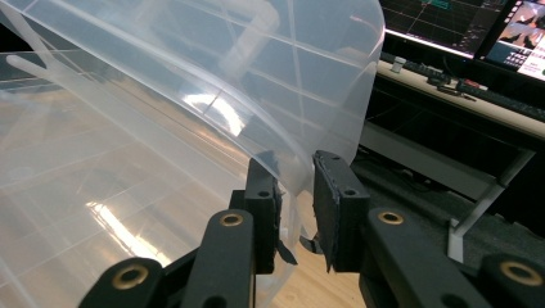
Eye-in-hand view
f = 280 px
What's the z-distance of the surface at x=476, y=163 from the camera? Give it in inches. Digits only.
63.1
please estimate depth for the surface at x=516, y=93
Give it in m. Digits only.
1.291
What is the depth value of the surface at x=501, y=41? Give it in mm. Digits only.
1203
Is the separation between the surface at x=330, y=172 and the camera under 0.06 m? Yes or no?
No.
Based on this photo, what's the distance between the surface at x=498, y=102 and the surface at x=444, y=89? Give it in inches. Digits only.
10.1
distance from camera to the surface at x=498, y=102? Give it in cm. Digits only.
109.2
